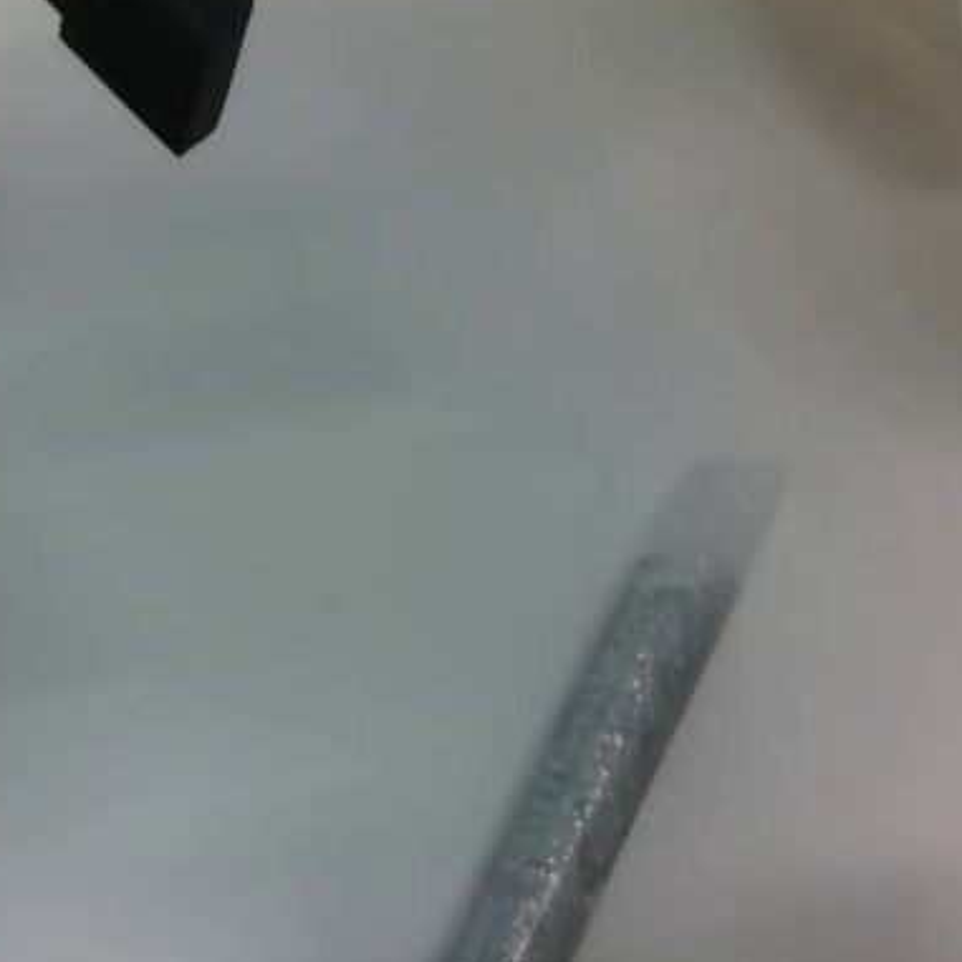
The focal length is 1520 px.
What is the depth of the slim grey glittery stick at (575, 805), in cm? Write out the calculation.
Physical span ~ 1.5 cm
Edges: (522, 781), (630, 830)
Apparent span = sqrt((630 - 522)**2 + (830 - 781)**2) = 119 px
Distance = focal length * physical span / apparent span = 1520 * 1.5 / 119 = 19.2 cm
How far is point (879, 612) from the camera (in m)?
0.218
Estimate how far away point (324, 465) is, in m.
0.223
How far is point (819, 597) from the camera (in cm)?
21.8
